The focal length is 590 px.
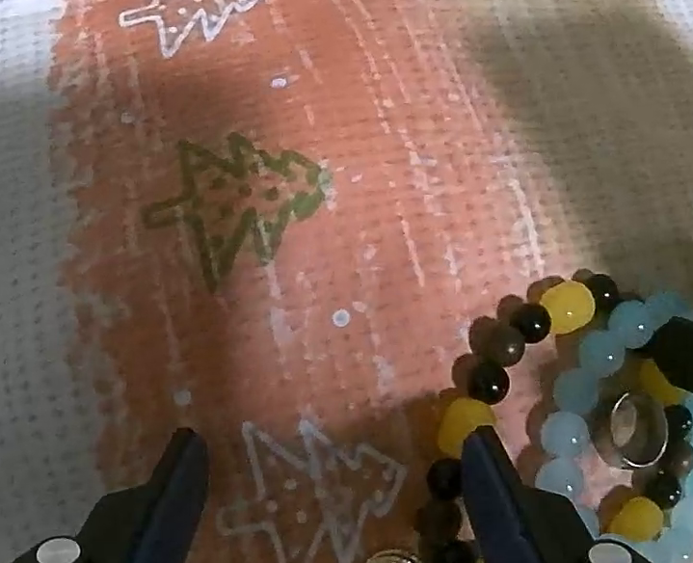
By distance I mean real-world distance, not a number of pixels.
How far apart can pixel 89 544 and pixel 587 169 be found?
0.150 metres

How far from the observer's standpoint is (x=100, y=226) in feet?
0.429

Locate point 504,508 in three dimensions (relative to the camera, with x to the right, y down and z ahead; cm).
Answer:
(2.6, 3.7, 9.0)

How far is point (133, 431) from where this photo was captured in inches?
4.66

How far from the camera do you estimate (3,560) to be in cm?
10.6

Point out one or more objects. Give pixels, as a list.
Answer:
- bead bracelets [594,425]

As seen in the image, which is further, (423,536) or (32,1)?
(32,1)

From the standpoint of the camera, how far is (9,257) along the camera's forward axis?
0.126 metres

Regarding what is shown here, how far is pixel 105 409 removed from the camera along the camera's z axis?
11.9 cm

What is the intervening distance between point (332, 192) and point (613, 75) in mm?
103

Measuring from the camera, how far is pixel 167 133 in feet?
0.461

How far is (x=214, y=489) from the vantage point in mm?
118

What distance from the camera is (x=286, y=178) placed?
5.51 inches

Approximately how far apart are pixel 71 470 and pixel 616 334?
13.1 cm

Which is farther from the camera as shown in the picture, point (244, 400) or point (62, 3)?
point (62, 3)

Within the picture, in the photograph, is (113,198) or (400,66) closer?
(113,198)

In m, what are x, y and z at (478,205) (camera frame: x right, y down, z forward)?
(0.033, -0.019, 0.145)

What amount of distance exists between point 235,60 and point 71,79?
0.150 feet
